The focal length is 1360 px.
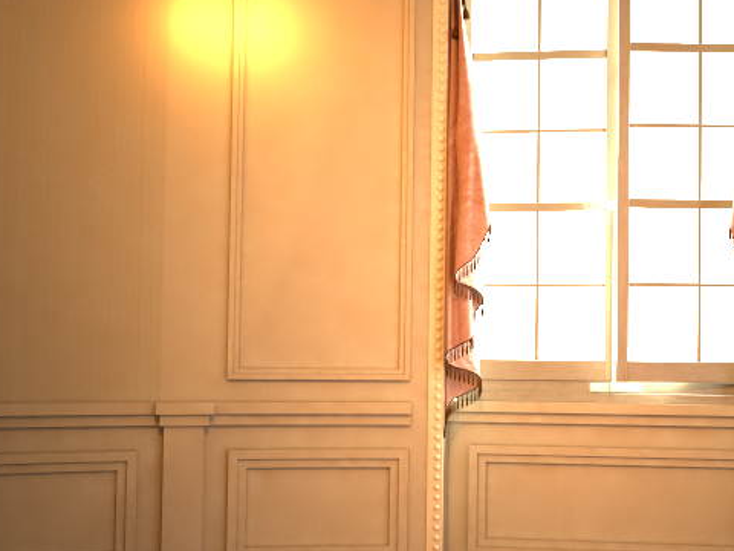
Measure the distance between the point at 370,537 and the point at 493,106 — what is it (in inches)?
71.1

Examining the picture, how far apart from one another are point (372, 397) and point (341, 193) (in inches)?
31.5

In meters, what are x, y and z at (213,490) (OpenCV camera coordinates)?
(-0.58, 0.81, 5.24)

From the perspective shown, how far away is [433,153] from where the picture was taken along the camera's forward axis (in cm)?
534

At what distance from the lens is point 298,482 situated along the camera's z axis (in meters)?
5.28

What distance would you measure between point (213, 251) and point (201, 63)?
722 millimetres

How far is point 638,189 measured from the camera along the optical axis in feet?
17.3

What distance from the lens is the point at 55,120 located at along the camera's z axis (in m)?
5.16

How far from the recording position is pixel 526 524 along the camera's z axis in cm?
543

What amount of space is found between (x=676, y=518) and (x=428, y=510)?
3.22 ft

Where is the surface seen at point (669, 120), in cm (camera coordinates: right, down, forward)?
(119, -62, 527)

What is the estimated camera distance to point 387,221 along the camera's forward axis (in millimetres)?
5335

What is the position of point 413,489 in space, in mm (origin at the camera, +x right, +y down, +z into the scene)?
(183, 829, 5276)

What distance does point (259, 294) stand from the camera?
5.30m

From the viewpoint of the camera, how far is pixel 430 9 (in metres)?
5.37

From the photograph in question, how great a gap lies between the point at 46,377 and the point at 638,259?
7.44 feet

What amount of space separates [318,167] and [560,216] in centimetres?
99

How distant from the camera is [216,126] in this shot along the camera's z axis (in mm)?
5306
